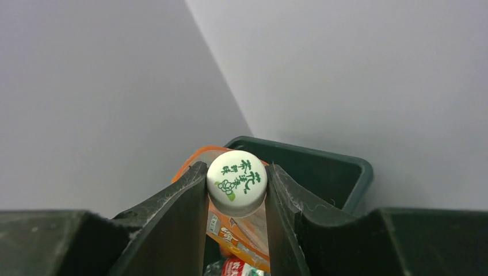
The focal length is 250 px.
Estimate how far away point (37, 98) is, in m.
0.39
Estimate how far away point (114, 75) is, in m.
0.44
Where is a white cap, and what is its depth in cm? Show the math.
Position in the image: (236, 173)
Edge pixels: (237, 150), (237, 216)
Span in pixels = 216 - 150 = 66 px
Physical span ~ 3.1 cm
Distance = focal length * physical span / span in pixels = 250 * 3.1 / 66 = 11.7 cm
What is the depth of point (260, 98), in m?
0.50
